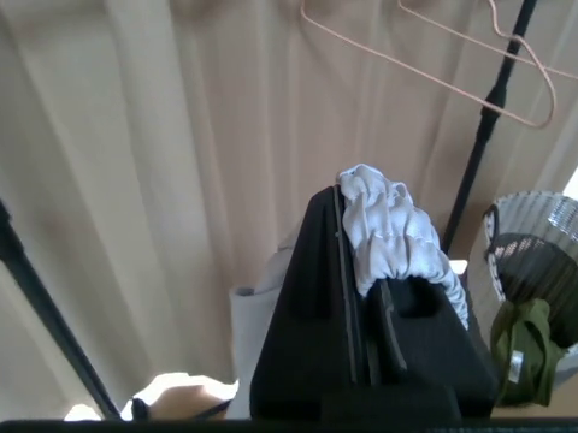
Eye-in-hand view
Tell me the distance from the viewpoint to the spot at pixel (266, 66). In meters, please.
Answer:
0.57 m.
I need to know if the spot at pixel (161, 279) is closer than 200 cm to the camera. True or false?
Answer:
True.
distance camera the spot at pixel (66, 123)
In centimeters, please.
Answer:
57 cm.
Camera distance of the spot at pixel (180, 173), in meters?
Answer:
0.58 m.
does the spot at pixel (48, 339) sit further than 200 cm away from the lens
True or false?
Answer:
False.
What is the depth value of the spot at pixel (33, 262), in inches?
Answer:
25 in.
